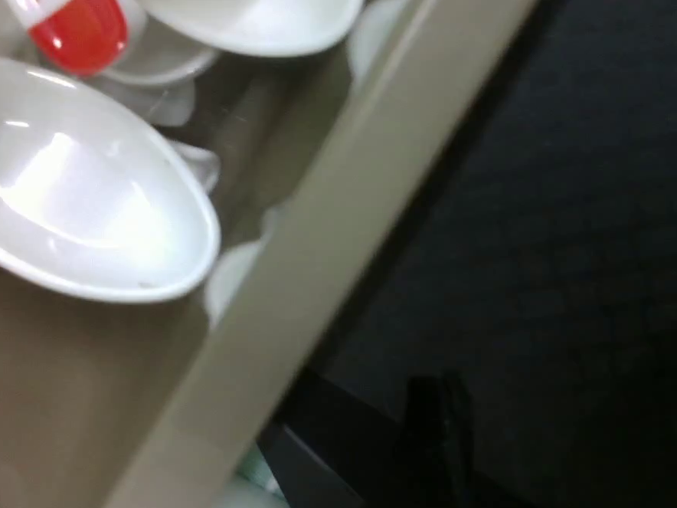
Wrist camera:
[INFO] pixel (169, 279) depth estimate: 0.144 metres.
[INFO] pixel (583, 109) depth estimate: 0.169 metres.
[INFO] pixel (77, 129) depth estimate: 0.140 metres.
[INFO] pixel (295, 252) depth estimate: 0.093 metres.
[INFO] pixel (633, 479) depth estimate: 0.190 metres.
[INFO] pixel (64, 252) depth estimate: 0.142 metres.
